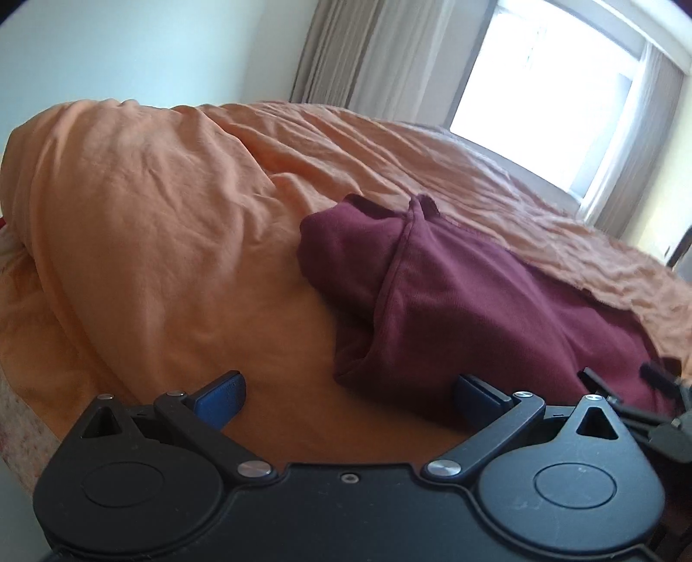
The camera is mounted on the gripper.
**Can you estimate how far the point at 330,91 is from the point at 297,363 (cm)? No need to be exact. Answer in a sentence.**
The distance separating the point at 297,363 and the point at 330,91 is roughly 289 cm.

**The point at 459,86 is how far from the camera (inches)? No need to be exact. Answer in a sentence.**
The distance between the lens and the point at 459,86 is 85 in.

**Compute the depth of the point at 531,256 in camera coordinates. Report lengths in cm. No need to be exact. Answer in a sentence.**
The estimated depth of the point at 531,256 from the camera is 41 cm.

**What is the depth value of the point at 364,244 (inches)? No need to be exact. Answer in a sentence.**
From the viewpoint of this photo, the point at 364,244 is 8 in away.

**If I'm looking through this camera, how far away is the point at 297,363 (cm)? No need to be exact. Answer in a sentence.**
Measured from the camera, the point at 297,363 is 16 cm away.

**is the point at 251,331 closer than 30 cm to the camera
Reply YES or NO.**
YES

